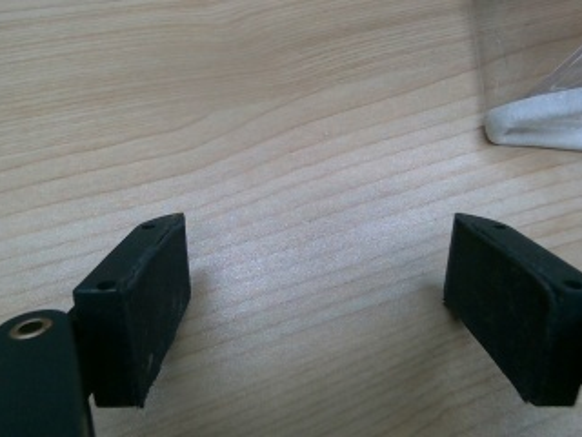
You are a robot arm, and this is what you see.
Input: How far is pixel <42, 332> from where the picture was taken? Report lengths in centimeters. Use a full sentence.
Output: Pixel <42, 332> lies at roughly 6.1 cm from the camera.
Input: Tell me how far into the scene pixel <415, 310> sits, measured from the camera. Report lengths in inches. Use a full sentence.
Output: Looking through the camera, pixel <415, 310> is about 5.4 in away.
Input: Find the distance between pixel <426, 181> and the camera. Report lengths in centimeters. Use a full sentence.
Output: In this image, the depth of pixel <426, 181> is roughly 16.1 cm.
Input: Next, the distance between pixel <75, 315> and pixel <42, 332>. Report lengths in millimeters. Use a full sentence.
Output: The direct distance between pixel <75, 315> and pixel <42, 332> works out to 6 mm.
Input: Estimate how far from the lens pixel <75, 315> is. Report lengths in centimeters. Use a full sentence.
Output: Looking through the camera, pixel <75, 315> is about 6.6 cm away.
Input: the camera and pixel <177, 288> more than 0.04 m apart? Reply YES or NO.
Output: YES
